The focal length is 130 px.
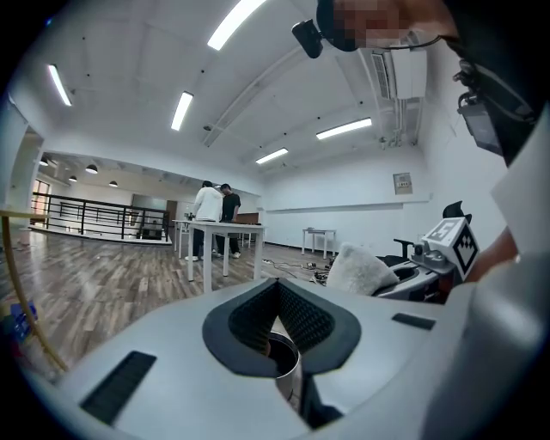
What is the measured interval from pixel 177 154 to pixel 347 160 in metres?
5.22

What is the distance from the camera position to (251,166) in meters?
5.28

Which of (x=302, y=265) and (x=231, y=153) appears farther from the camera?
(x=231, y=153)

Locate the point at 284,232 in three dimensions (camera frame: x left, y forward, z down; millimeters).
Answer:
(-380, 5083, 569)

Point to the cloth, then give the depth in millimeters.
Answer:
(357, 269), 137 millimeters

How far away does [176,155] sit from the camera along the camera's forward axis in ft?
10.50

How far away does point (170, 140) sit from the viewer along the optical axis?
298.6 cm

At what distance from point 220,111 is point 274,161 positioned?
2.60 meters

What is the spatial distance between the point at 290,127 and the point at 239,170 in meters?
2.62

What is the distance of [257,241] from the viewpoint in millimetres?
1227

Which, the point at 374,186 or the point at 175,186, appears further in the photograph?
the point at 175,186

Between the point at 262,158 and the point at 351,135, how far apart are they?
2.61 metres

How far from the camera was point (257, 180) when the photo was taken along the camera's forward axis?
18.043 ft

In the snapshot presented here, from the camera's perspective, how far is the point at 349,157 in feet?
11.22

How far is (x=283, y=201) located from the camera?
200.30 inches

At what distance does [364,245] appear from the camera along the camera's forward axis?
3.15m

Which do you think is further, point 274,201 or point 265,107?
point 274,201

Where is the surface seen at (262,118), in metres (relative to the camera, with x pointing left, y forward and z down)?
(0.325, 2.838, -2.564)
